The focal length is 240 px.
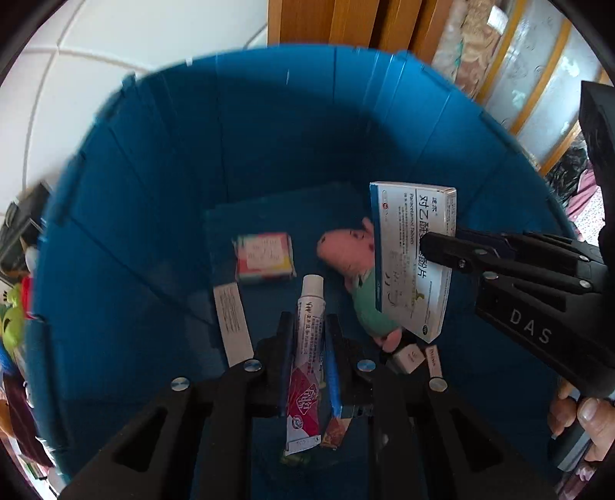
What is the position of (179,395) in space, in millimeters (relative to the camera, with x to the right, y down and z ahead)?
(-40, 43, 58)

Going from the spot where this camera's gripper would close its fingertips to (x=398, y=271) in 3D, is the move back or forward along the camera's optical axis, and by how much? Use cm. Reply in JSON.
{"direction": "forward", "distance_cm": 4.2}

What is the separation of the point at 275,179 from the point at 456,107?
31.1 centimetres

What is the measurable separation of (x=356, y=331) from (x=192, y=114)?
38.6 cm

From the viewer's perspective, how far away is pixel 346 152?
1.260ft

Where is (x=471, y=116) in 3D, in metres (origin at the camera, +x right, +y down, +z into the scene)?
(0.172, -0.150, 0.167)

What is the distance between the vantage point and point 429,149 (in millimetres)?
250

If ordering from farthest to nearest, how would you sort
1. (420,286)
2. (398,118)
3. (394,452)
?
1. (398,118)
2. (420,286)
3. (394,452)

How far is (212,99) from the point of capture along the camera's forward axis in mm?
231

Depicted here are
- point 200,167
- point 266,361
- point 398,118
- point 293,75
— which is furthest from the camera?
point 200,167

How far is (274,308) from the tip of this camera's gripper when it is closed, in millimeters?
229

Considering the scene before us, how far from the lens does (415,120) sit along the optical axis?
24.7 centimetres

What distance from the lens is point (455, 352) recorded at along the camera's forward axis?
0.270 meters

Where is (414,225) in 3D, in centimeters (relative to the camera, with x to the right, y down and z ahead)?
(7.2, -2.3, 14.5)

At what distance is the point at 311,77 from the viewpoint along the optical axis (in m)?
0.244

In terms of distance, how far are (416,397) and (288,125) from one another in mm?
349

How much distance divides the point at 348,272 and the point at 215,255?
0.222 meters

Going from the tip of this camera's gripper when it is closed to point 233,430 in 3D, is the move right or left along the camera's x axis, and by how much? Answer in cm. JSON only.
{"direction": "left", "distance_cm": 1.9}

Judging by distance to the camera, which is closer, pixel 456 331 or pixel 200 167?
pixel 456 331

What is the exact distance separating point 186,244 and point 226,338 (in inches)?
5.86

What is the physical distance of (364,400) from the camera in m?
0.065

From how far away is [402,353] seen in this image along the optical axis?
28.5cm

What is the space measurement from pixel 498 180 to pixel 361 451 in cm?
39.7

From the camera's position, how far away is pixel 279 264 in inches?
12.72

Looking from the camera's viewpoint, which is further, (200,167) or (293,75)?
(200,167)

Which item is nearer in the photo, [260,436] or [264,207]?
[260,436]

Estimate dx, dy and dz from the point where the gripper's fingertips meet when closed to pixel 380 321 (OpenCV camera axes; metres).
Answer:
(0.090, 0.039, 0.140)
